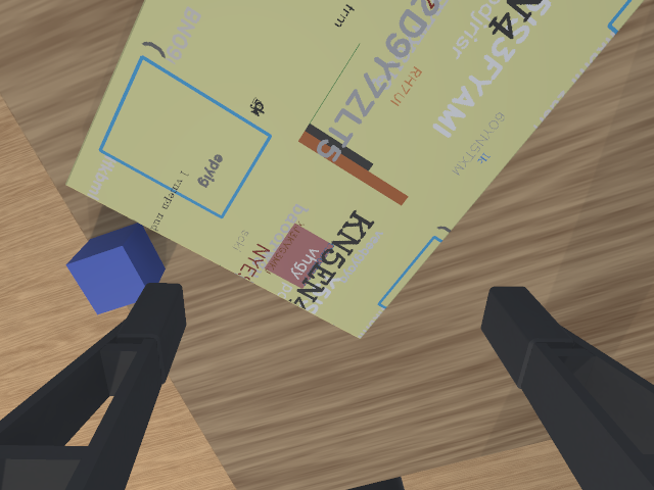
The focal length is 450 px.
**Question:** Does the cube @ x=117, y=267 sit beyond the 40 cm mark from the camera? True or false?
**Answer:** false

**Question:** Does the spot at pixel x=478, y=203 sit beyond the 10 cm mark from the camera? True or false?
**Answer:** true

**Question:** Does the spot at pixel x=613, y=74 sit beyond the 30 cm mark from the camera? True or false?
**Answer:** false

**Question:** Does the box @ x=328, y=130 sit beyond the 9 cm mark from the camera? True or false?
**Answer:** true

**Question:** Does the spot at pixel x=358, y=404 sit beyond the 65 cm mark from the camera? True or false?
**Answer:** false

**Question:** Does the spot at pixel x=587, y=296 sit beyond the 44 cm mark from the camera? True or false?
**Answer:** false

